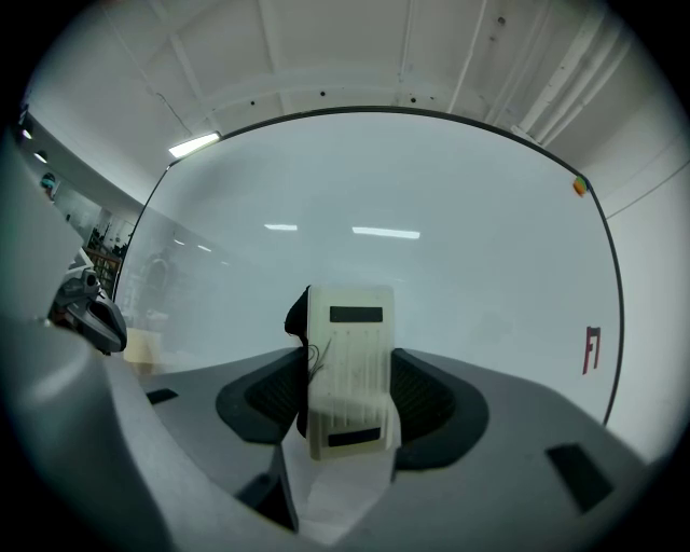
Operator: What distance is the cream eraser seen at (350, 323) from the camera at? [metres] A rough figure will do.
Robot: 0.09 metres
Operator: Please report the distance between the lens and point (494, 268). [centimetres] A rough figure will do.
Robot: 12 centimetres
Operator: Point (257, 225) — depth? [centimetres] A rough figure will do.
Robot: 17 centimetres
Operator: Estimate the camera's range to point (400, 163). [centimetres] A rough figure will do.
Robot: 17 centimetres
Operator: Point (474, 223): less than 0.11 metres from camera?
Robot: No
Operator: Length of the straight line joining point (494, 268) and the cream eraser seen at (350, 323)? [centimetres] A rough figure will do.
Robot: 14 centimetres
